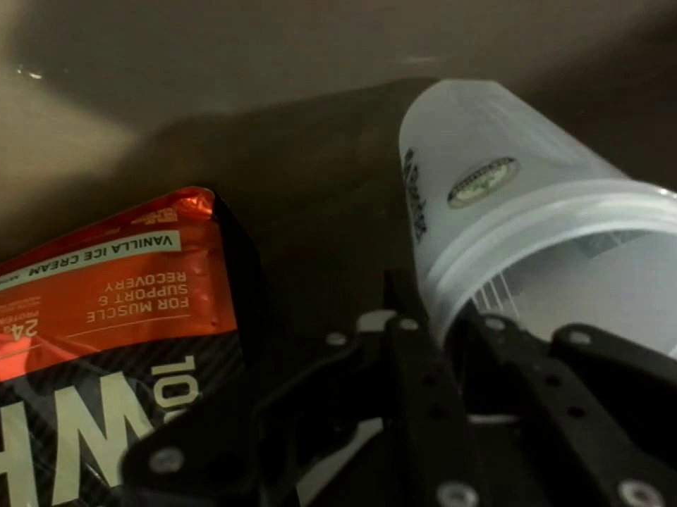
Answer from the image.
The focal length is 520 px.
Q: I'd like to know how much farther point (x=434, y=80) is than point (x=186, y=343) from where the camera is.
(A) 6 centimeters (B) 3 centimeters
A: A
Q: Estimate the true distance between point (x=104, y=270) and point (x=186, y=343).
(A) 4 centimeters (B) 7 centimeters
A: B
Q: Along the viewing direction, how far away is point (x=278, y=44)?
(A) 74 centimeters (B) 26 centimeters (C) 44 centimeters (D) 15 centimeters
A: B
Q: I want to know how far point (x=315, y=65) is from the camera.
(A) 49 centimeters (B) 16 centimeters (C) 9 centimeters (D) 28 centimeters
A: D
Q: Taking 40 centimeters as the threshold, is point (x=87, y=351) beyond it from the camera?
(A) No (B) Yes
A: A
